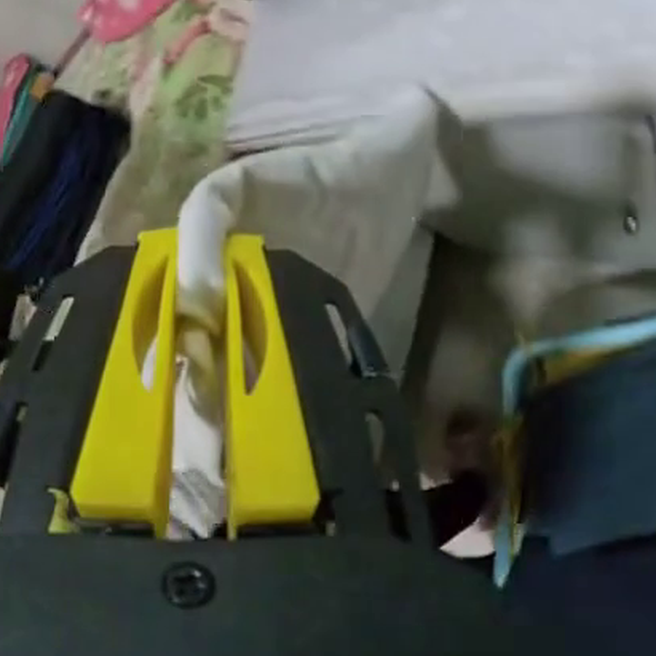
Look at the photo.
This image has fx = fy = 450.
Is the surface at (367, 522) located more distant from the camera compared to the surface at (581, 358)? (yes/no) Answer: No.
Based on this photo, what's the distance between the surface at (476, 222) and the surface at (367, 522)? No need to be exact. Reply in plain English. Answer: About 578 millimetres apart.
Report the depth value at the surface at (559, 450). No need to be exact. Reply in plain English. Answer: 459 millimetres or so.
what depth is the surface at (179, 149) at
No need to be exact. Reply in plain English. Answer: Close to 414 millimetres.
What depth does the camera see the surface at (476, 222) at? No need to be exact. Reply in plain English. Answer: 587 millimetres from the camera.
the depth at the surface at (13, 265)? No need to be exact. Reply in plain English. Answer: The surface at (13, 265) sits about 491 millimetres away.
